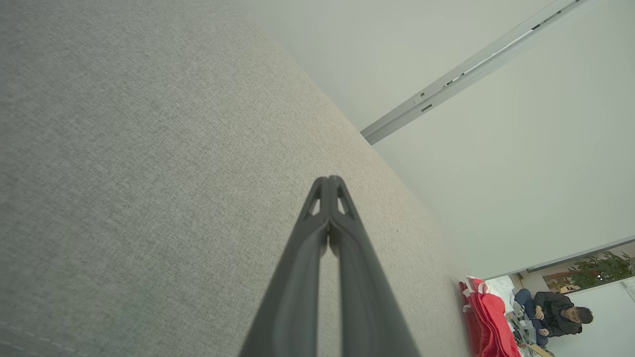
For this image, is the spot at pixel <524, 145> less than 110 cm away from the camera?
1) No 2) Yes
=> 2
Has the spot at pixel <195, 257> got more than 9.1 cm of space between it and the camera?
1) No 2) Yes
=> 2
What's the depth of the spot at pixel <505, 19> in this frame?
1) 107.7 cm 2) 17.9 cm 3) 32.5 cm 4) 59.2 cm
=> 4
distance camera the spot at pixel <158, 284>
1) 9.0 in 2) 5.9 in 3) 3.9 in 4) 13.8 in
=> 2
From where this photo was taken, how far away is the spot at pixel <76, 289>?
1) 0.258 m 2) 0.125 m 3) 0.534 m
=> 2
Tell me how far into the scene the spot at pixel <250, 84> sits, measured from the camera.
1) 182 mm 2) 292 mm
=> 2
